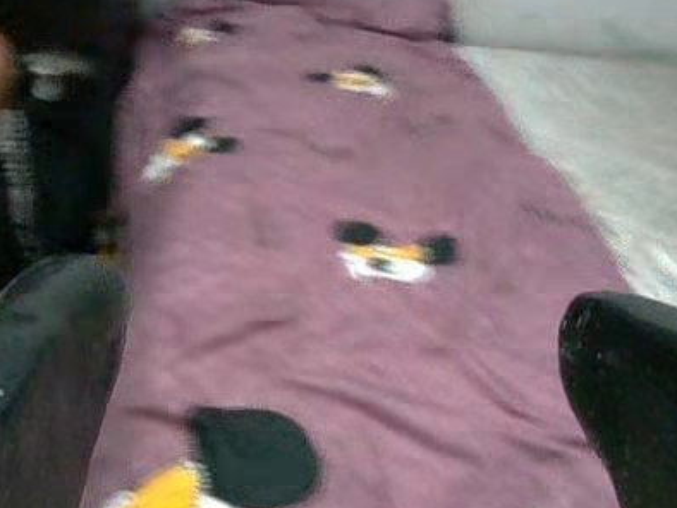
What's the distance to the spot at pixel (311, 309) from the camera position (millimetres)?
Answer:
614 mm
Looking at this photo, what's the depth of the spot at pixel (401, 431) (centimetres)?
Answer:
50.5 cm
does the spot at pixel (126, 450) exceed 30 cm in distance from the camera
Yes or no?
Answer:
Yes
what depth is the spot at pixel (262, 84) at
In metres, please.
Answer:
1.003 m
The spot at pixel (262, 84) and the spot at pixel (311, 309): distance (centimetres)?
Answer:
49.5 cm
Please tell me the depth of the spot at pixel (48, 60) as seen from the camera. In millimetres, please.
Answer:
1029 mm
